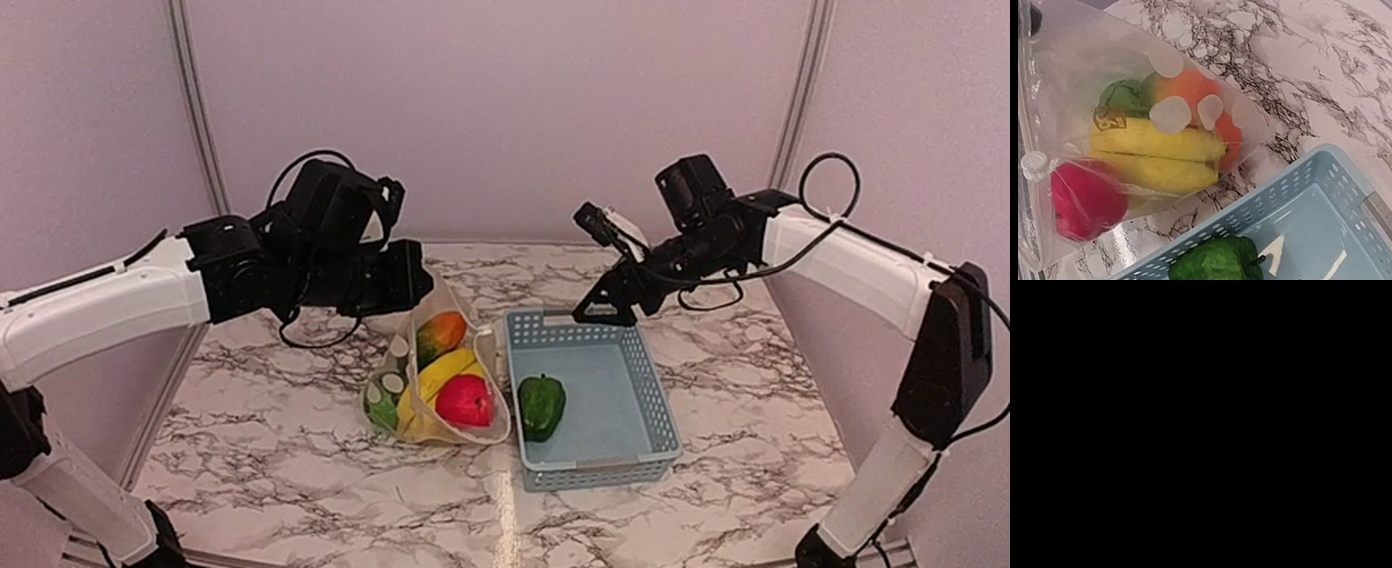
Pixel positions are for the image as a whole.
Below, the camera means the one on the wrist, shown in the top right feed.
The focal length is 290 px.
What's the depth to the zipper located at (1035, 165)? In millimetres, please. 136mm
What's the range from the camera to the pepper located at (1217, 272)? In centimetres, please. 23.6cm
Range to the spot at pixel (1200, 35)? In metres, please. 0.471m
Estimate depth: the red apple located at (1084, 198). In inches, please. 8.1in
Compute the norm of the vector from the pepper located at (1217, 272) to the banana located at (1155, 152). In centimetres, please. 11.8cm
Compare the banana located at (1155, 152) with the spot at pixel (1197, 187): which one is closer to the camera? the banana located at (1155, 152)
